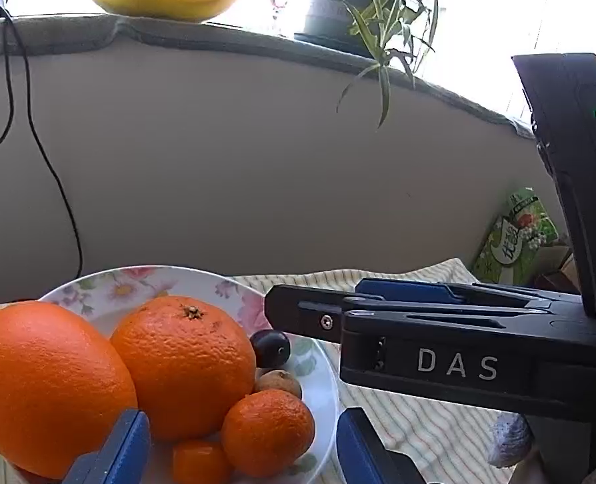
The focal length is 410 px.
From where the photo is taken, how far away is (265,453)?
0.475 ft

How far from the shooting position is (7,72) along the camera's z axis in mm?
280

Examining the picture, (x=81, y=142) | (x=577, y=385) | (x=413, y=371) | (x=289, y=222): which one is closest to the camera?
(x=577, y=385)

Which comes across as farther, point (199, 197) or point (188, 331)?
point (199, 197)

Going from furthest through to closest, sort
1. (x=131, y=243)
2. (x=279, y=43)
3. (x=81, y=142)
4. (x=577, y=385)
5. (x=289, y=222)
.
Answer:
1. (x=289, y=222)
2. (x=131, y=243)
3. (x=279, y=43)
4. (x=81, y=142)
5. (x=577, y=385)

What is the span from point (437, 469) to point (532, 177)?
751mm

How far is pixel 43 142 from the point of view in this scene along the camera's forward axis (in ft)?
1.150

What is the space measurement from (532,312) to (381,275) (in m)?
0.272

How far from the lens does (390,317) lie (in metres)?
0.104

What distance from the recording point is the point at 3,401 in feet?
0.328

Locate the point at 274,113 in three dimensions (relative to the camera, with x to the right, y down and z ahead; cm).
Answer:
(-2.4, -15.1, 46.3)

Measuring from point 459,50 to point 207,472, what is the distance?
1.761 metres

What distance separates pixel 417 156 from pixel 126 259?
1.429 feet

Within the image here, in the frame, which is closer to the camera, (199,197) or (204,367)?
(204,367)

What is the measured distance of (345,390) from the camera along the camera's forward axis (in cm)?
24.8

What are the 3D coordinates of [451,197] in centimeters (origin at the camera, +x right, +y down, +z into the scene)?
(26.9, -8.4, 68.3)

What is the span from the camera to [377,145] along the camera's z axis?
553 millimetres

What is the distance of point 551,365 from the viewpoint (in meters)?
0.078

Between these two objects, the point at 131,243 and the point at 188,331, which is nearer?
the point at 188,331

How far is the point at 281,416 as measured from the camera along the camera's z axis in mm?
150

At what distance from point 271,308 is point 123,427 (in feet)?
0.267

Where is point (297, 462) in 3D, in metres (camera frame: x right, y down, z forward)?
(0.002, 0.097, 0.163)
